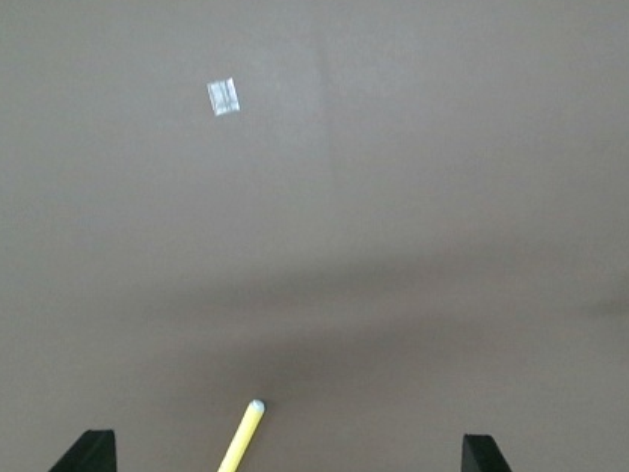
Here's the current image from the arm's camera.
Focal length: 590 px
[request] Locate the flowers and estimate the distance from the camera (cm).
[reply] I can't find the flowers in this picture.
[request] I'm wondering how far the surface at x=542, y=285 is from the surface at x=249, y=255.
[reply] Straight line: 28.7 centimeters.
[request] Where in the image can you see a yellow pen?
[reply] x=231, y=460
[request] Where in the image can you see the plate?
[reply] I can't spot any plate.
[request] depth of the surface at x=537, y=459
[reply] The surface at x=537, y=459 sits about 59.3 centimeters away.
